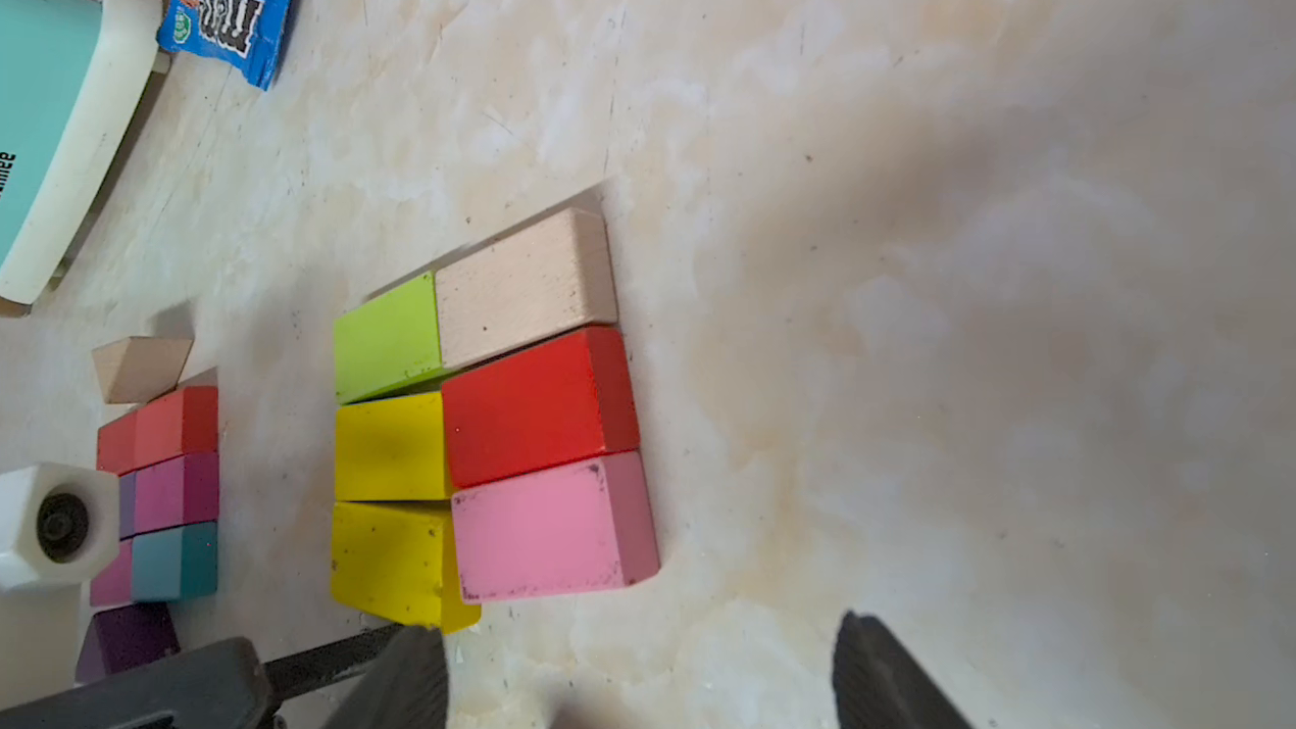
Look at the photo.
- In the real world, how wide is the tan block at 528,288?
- about 3 centimeters
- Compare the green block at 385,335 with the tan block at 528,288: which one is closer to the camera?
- the tan block
